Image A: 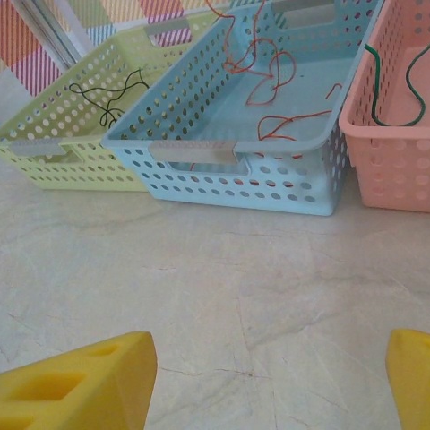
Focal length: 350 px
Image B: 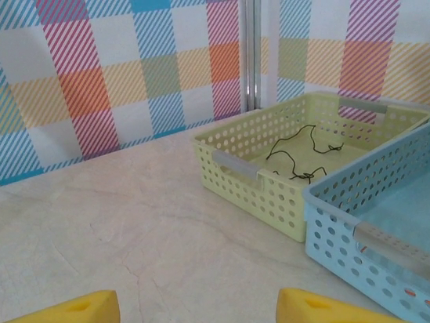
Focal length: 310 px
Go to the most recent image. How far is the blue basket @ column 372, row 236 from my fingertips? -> 19.8 cm
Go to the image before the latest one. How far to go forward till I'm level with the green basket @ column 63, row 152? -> 27.0 cm
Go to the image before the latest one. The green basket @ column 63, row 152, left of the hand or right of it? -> left
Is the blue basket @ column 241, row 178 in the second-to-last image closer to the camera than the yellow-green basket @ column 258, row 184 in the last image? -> yes
